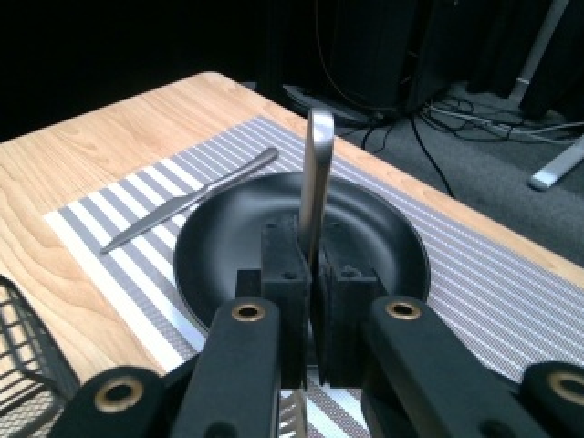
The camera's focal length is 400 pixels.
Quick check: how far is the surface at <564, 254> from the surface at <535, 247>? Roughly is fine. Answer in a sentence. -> In the real scene, the surface at <564, 254> and the surface at <535, 247> are separated by 1.04 metres, point to point.
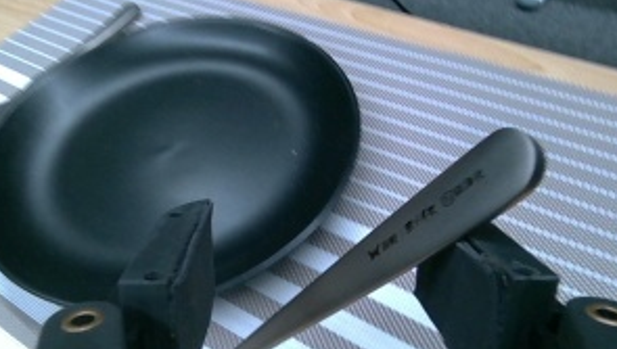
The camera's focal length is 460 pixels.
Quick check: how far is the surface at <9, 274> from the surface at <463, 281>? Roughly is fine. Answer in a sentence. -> In the real scene, the surface at <9, 274> and the surface at <463, 281> are separated by 0.20 metres, point to point.
